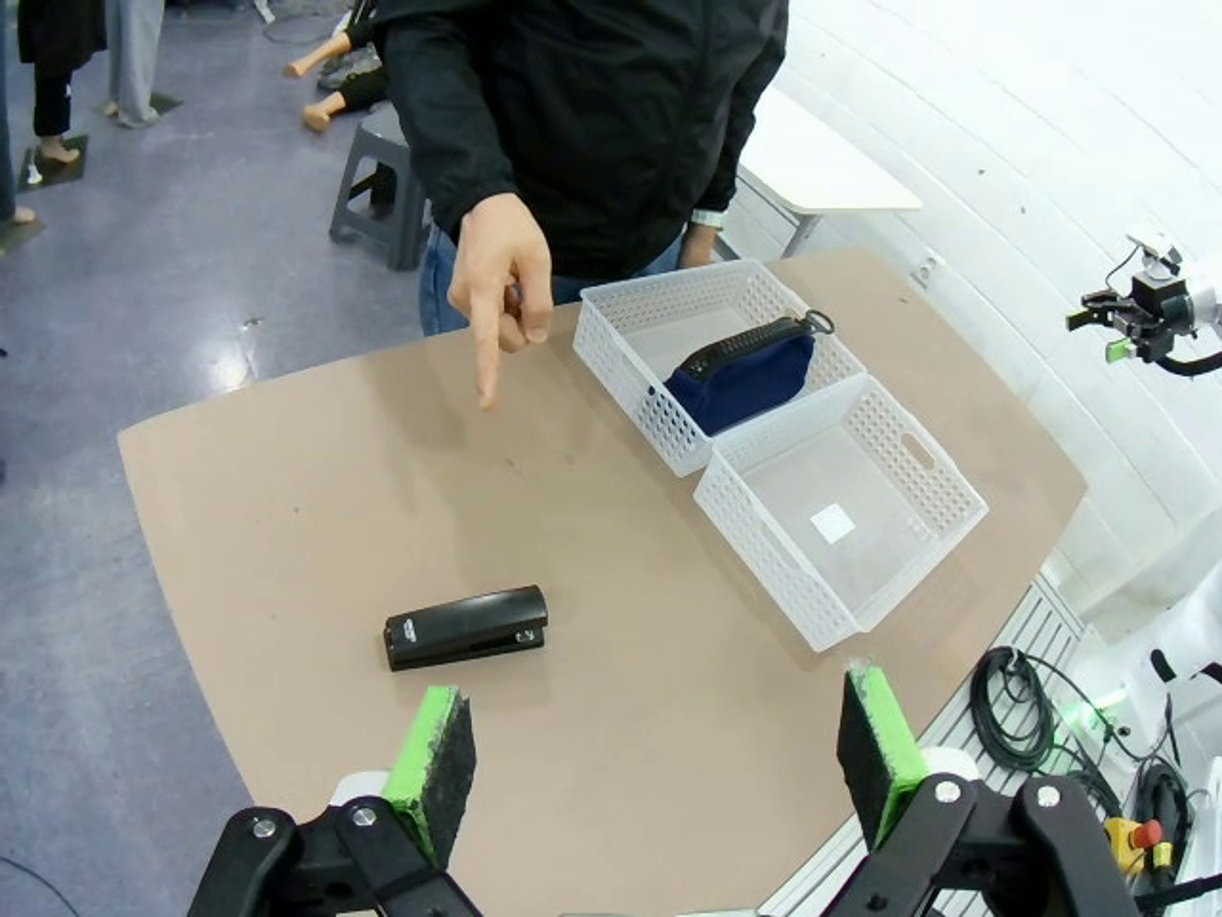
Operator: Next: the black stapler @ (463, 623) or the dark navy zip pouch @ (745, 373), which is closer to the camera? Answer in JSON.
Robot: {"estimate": "black stapler"}
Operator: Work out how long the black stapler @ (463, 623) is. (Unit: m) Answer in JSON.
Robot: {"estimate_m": 0.117}
